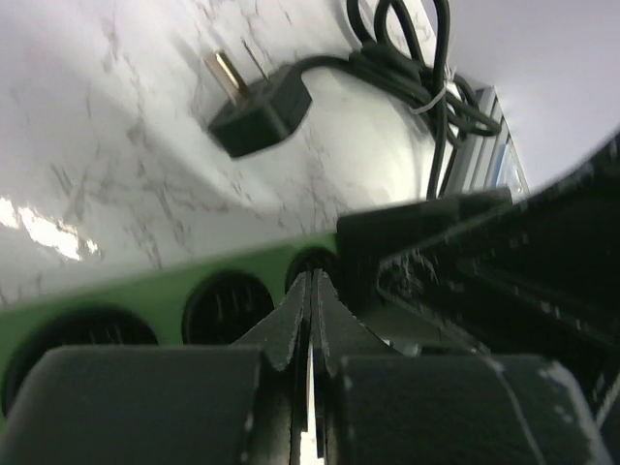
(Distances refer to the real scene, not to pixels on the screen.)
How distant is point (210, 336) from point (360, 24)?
0.19 m

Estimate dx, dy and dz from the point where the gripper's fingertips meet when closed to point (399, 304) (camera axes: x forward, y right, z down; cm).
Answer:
(0.2, 3.5, 1.0)

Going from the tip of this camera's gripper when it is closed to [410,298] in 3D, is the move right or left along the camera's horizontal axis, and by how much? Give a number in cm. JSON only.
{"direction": "right", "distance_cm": 3.8}

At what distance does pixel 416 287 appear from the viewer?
141mm

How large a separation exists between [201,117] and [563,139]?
44.7 cm

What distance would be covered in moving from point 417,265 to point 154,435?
4.75 inches

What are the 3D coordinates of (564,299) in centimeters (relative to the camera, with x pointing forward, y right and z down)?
(10.6, 7.0, 1.9)

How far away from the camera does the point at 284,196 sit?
0.19 metres

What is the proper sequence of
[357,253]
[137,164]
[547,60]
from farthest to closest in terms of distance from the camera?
1. [547,60]
2. [357,253]
3. [137,164]

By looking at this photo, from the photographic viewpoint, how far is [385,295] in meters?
0.15

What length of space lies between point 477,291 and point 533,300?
17mm

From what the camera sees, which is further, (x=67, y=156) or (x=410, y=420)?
(x=67, y=156)

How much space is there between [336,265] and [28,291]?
113 mm

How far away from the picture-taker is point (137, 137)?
136 mm

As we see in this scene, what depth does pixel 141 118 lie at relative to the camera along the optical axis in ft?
0.45

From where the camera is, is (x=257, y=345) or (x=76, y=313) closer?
(x=257, y=345)

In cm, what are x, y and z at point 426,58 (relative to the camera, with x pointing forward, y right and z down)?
(29.8, 8.8, -13.9)

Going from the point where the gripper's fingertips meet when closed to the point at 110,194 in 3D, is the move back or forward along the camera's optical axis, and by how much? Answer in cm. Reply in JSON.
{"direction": "back", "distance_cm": 1.9}

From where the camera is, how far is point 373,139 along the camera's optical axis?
0.807 feet

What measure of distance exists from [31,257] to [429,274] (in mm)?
129

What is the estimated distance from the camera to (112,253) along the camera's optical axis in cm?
13.1

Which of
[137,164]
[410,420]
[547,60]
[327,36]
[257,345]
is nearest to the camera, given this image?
[410,420]

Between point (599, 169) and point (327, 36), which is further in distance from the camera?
point (327, 36)

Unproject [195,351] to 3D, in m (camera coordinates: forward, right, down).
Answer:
(0.034, -0.011, 0.011)

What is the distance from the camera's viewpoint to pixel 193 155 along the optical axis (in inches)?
6.01

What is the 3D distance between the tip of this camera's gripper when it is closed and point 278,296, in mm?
35

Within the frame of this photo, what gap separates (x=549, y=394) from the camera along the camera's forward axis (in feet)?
0.10
